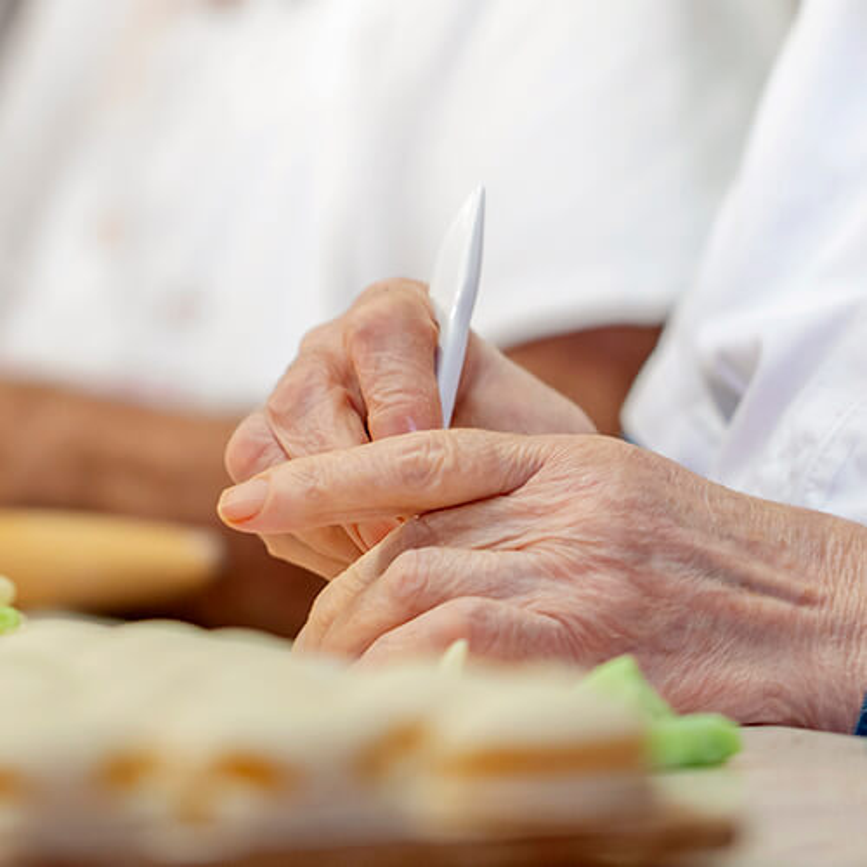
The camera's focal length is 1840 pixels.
what is distance of the green icing decoration located at (x=664, y=720) to the camera
Measure in cm. Roughly is fine. -> ~40 cm.
The green icing decoration located at (x=664, y=720) from the white plastic modeling tool located at (x=456, y=295), distance (cm)? Roughly is fine. -> ~18 cm.
How far does the point at (x=576, y=486) lie from the point of view of this shot (cm)? Roughly is fine. -> ~49 cm.
